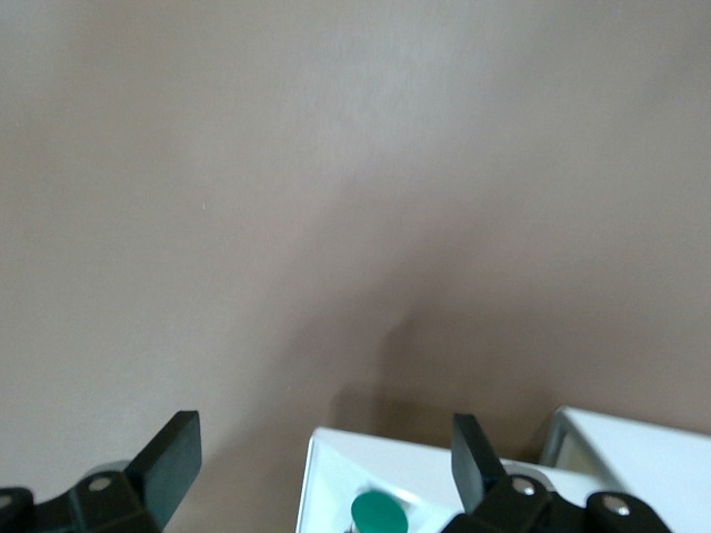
Is the distance from the camera to the spot at x=603, y=282 smaller than the distance from the camera to the spot at x=73, y=483?
yes
Is the distance from the camera to the spot at x=599, y=500 smaller than the distance from the camera to the spot at x=610, y=434?
yes
Is the distance from the camera to the spot at x=37, y=53 smaller than the distance from the camera to the spot at x=34, y=475?
yes
Say the depth of the spot at x=438, y=398. Use meters. Just the number.
0.358
Based on this photo, what's the distance between the spot at x=610, y=434 and the spot at x=73, y=483? Use meters. Just the number.
0.469
